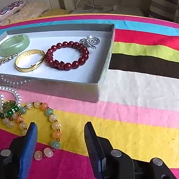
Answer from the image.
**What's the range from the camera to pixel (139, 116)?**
The camera is 15cm from pixel (139, 116).

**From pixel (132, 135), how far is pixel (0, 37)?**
roughly 37cm

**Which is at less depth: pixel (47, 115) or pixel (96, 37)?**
That's pixel (47, 115).

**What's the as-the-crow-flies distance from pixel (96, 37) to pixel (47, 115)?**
Roughly 19cm in a straight line.

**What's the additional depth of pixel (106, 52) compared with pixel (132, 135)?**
Close to 10cm.

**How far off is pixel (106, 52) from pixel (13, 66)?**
Straight line: 17cm.

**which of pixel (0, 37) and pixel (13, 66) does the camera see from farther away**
Looks like pixel (0, 37).

